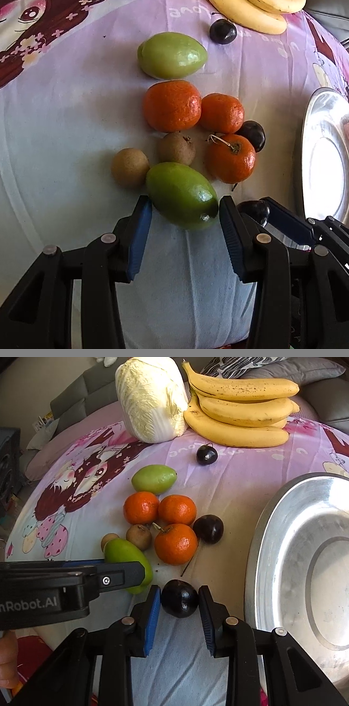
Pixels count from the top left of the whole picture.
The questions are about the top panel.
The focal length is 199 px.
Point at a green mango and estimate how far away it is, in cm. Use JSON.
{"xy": [181, 195], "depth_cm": 10.6}
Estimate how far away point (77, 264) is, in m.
0.064
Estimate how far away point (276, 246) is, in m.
0.069
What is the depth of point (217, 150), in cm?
14.0
